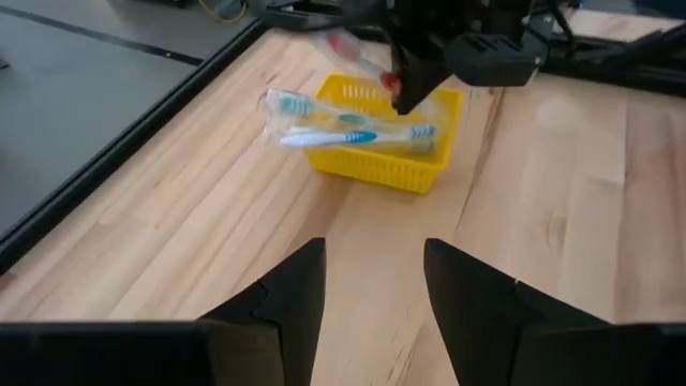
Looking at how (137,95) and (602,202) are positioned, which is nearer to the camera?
(602,202)

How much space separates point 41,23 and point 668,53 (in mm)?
3571

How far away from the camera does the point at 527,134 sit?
1.280 ft

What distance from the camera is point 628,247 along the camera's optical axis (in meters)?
0.30

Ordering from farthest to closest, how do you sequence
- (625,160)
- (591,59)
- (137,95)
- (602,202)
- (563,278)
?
(137,95) > (591,59) > (625,160) > (602,202) > (563,278)

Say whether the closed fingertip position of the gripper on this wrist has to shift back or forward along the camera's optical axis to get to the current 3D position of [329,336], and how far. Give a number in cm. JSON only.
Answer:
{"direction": "forward", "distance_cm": 16.8}

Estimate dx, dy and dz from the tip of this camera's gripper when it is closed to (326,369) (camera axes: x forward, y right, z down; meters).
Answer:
(0.153, -0.025, 0.113)

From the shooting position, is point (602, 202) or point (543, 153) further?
point (543, 153)

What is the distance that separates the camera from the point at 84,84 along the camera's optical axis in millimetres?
2030

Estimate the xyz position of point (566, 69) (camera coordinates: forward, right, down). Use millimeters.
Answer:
(439, 282, -162)

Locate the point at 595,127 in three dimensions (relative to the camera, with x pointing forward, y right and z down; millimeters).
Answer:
(389, 283, -78)

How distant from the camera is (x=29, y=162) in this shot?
1669 millimetres

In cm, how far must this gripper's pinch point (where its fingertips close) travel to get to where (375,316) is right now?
19.1

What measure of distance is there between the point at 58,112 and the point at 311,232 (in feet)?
7.39

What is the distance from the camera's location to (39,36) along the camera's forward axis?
7.904ft

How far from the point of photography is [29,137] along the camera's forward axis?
1780 millimetres

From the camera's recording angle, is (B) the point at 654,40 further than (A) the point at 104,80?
No

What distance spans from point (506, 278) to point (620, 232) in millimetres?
318

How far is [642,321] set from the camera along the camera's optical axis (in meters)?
0.27

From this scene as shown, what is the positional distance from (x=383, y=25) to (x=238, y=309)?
0.903 ft

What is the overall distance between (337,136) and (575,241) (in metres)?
0.24

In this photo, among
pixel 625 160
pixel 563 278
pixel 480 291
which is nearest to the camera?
pixel 480 291

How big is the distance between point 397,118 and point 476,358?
313mm

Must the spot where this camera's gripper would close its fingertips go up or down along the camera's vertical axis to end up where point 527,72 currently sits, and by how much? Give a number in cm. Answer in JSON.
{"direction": "up", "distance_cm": 10.1}

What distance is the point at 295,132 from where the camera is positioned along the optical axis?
330 millimetres

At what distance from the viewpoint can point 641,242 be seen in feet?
1.00

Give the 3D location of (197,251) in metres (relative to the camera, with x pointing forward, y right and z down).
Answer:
(0.333, -0.142, 0.053)
